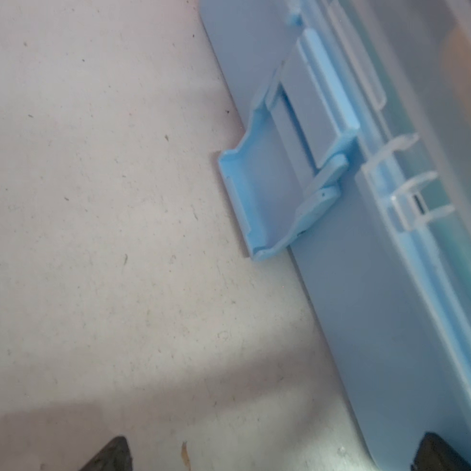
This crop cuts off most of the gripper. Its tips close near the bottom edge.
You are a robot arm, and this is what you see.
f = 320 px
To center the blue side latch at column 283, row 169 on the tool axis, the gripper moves 0.006 meters to the right and 0.066 meters up.
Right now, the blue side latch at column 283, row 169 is 0.091 meters from the gripper tips.
